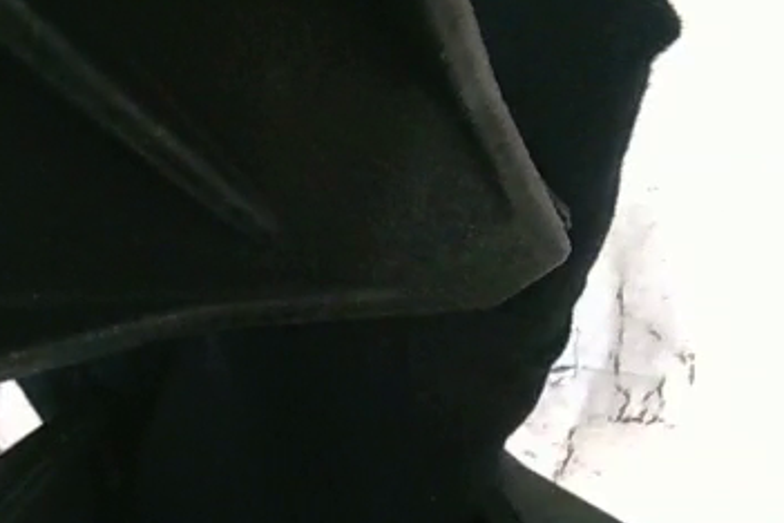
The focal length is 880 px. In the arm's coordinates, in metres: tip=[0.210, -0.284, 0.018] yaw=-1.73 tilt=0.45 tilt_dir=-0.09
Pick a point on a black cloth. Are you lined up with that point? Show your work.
Black cloth: at (313, 466)
Spot straight below the gripper: (270, 418)
Offset right in the picture ~ 0.009 m
Offset up in the picture ~ 0.023 m (measured in the arm's xy plane; from this camera angle, the point appears below the landing spot)
Picture right, in the arm's axes = (cos(yaw), sin(yaw)) = (cos(-1.73), sin(-1.73)) = (-0.159, -0.987)
Picture up, in the arm's axes = (-sin(yaw), cos(yaw)) = (0.987, -0.159)
Move = offset right * picture right + offset up * picture up = 0.009 * (-0.159, -0.987) + 0.023 * (0.987, -0.159) = (0.021, -0.013) m
Goal = tip + move = (0.210, -0.284) + (0.021, -0.013) = (0.231, -0.297) m
Length of the move = sqrt(0.021**2 + (-0.013)**2) = 0.025 m
Lined up (within 0.02 m)? 0.025 >= 0.02, so no
